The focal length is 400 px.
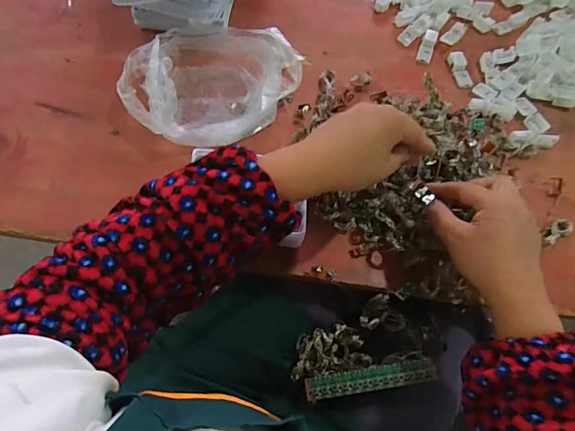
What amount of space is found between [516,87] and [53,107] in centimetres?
60.7

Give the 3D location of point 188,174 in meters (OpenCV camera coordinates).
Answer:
(-0.079, -0.032, 0.311)

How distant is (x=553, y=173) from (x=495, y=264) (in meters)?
0.25

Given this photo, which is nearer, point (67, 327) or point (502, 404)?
point (67, 327)

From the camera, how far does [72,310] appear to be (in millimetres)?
241

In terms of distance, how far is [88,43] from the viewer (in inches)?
21.20

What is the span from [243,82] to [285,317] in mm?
306

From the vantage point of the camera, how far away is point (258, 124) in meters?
0.49

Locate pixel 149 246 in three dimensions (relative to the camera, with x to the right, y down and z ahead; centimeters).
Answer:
(-10.1, 2.2, 28.6)

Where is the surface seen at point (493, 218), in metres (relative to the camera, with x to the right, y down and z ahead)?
(0.172, 0.002, 0.354)

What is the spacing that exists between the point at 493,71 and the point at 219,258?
0.48m

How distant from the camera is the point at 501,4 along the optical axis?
0.64 m

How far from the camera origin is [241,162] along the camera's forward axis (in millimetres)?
305

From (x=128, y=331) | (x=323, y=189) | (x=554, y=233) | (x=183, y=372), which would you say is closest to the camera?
(x=128, y=331)

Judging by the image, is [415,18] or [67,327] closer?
[67,327]

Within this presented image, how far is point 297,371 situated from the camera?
1.357 ft

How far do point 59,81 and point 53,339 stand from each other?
1.328 feet

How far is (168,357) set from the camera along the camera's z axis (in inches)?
16.24

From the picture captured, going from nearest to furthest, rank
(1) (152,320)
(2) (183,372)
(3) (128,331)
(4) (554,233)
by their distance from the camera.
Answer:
1. (3) (128,331)
2. (1) (152,320)
3. (2) (183,372)
4. (4) (554,233)

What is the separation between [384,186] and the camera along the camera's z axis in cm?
44.0

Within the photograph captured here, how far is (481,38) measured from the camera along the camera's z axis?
1.961 ft

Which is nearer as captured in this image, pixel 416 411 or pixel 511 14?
pixel 416 411

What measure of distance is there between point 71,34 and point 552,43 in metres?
0.66
